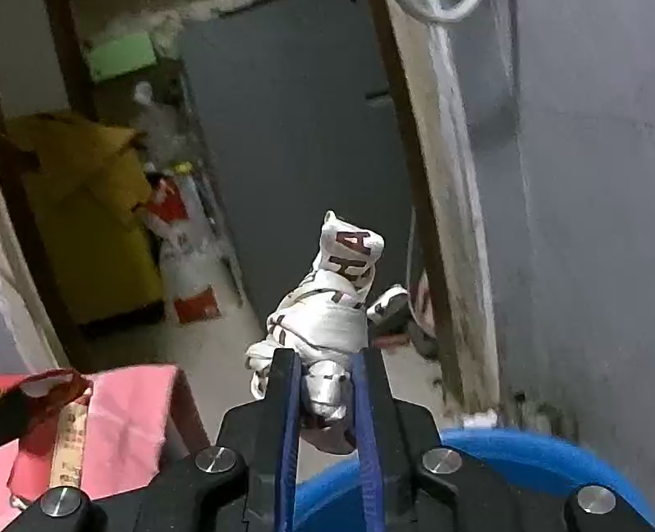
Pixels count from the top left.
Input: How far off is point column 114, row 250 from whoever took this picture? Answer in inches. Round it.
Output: 62 in
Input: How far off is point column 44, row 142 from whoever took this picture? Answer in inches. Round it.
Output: 56 in
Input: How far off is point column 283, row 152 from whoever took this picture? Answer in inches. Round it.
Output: 41 in
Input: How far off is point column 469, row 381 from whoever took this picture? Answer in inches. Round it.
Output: 36 in
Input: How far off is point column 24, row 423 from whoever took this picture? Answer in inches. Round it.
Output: 5 in
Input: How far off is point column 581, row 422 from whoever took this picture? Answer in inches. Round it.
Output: 30 in
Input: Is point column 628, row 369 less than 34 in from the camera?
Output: yes
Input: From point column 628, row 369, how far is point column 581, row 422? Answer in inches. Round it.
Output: 8 in
